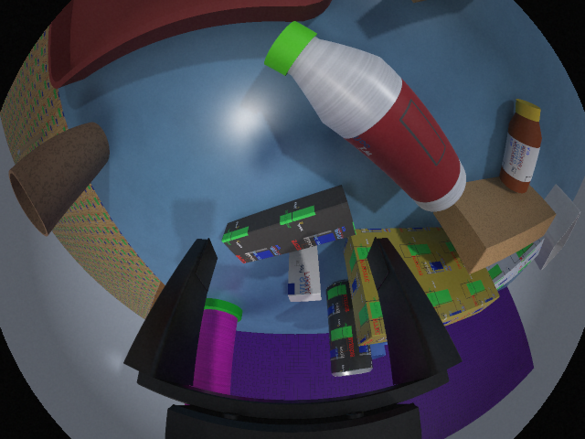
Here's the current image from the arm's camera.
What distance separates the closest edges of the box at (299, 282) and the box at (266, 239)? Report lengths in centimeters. 1
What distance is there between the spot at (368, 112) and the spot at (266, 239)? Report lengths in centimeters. 13
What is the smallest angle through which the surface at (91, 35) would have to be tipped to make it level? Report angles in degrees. 0
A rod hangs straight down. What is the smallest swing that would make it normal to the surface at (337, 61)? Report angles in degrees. 28
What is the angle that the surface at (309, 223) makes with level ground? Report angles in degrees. 0
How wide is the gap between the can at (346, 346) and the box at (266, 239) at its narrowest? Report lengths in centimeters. 11
